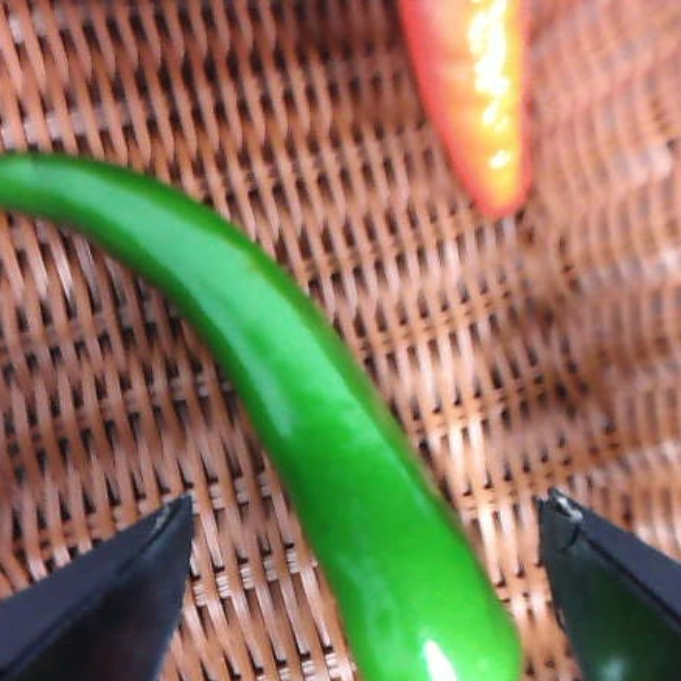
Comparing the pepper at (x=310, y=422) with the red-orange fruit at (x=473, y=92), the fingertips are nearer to the pepper.
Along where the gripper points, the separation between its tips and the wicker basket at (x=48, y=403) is 3.8 centimetres.
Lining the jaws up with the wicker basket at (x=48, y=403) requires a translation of 7.5 centimetres left and 0.7 centimetres up.
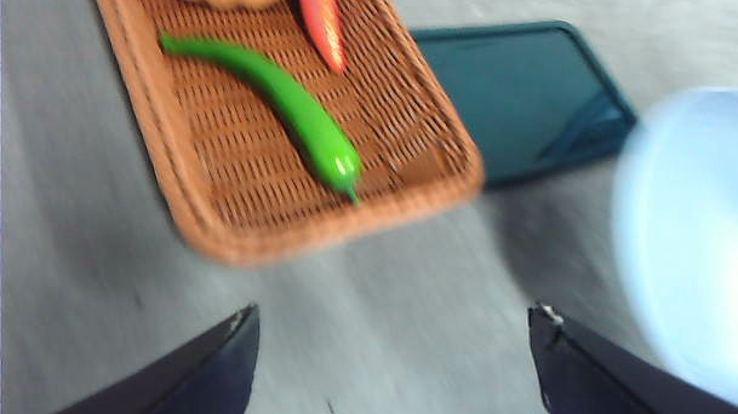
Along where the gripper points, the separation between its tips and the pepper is 24.4 centimetres.
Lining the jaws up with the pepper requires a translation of 6.1 centimetres left and 0.4 centimetres up.
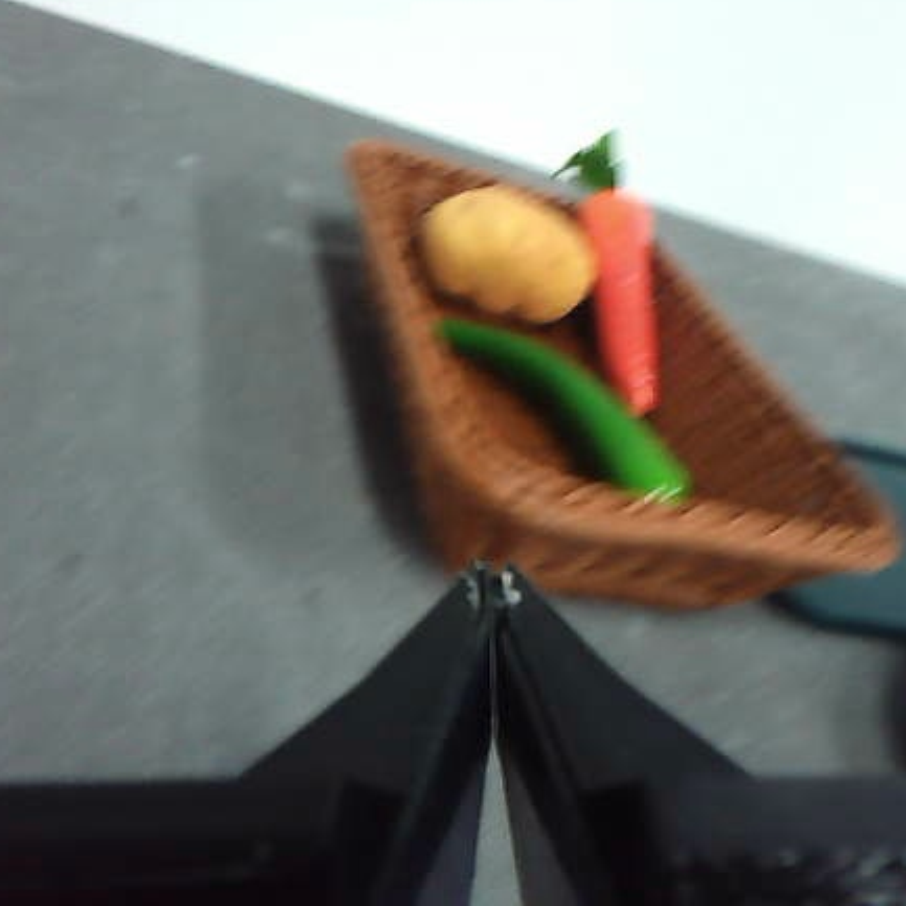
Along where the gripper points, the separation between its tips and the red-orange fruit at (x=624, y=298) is 36.2 centimetres.
